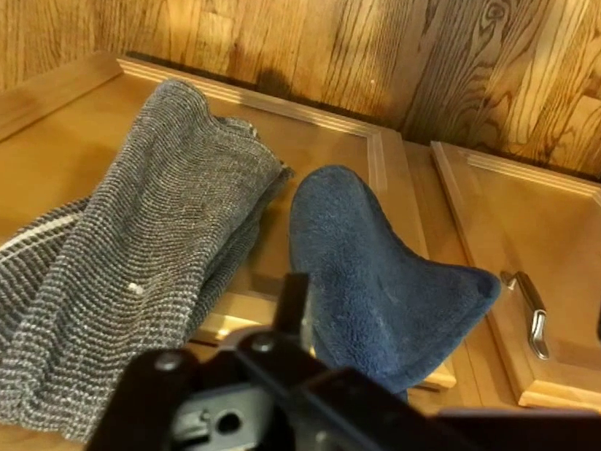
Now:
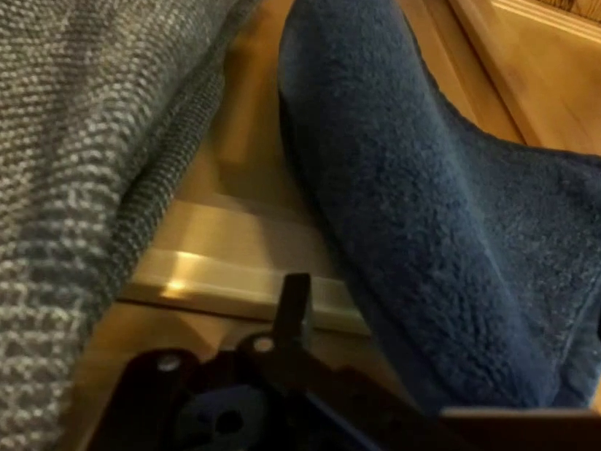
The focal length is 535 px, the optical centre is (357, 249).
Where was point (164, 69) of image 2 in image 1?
[223, 229]
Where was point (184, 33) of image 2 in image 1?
[234, 212]
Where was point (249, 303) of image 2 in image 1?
hidden
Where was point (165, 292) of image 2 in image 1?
[217, 336]
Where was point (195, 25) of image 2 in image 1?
[240, 207]
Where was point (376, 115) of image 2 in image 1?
[327, 246]
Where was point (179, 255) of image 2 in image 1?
[226, 317]
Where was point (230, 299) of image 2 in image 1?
hidden
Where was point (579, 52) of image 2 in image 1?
[539, 196]
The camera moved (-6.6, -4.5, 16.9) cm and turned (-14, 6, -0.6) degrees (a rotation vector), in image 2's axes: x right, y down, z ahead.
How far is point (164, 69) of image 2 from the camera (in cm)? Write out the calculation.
Match in image 1: (223, 229)
Lens distortion: small
Corrected for the turn = (223, 229) rotated by (14, -6, 0.6) degrees = (155, 89)
Shift in y = 89 - 69 = 20 px
Pixels from centre = 89 - 249 = -160 px
Depth = (focal length · move down - pixels from centre · move ahead) / shift = (535 · (-4.5) - (-160) · 16.9) / 20 = (-2407.5 - (-2704)) / 20 = 296.5 / 20 = 14.8 cm
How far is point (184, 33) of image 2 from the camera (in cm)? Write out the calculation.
Match in image 1: (234, 212)
Lens distortion: small
Corrected for the turn = (234, 212) rotated by (14, -6, 0.6) degrees = (166, 70)
Shift in y = 70 - 33 = 37 px
Pixels from centre = 70 - 249 = -179 px
Depth = (focal length · move down - pixels from centre · move ahead) / shift = (535 · (-4.5) - (-179) · 16.9) / 37 = (-2407.5 - (-3025.1)) / 37 = 617.6 / 37 = 16.7 cm
